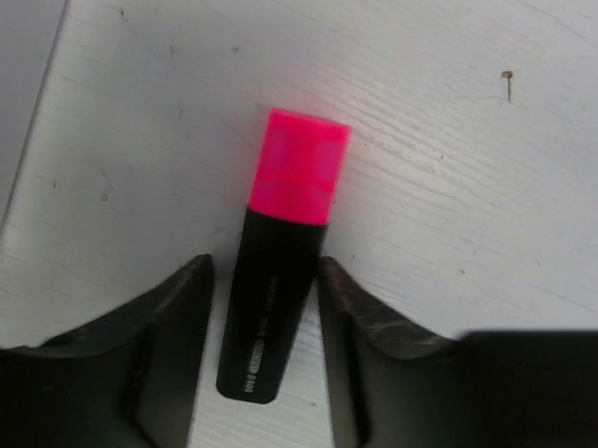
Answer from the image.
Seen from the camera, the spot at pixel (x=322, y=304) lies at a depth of 13 centimeters.
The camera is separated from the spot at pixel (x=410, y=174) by 14 centimeters.
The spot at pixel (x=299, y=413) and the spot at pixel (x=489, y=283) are 9 centimeters apart.
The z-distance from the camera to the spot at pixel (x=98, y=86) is 13 centimeters.
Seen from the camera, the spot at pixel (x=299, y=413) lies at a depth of 17 centimeters.
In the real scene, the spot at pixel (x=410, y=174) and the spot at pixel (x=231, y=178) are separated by 6 centimeters, point to point.
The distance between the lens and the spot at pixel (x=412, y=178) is 14 centimeters.
